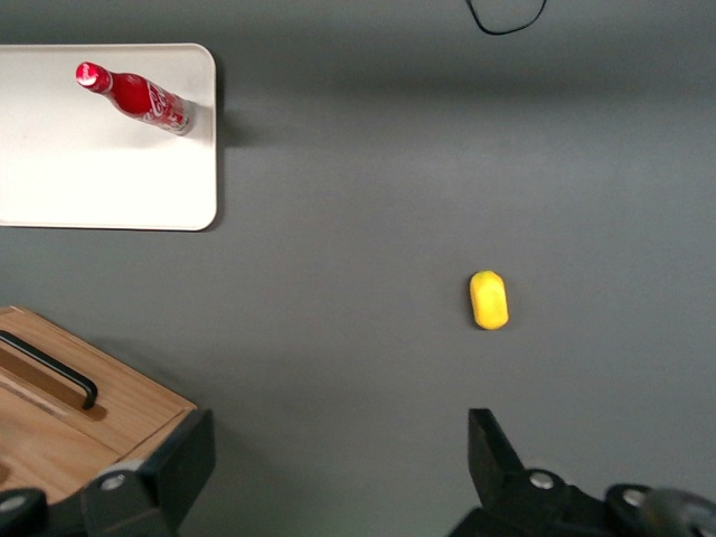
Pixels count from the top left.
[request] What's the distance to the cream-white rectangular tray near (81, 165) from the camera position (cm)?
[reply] It's 65.1 cm away.
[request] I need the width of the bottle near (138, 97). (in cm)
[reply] My estimate is 4.8 cm.
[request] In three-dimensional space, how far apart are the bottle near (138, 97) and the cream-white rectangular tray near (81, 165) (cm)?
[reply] Close to 22.6 cm.
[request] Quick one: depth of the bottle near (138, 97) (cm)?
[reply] Approximately 50.3 cm.
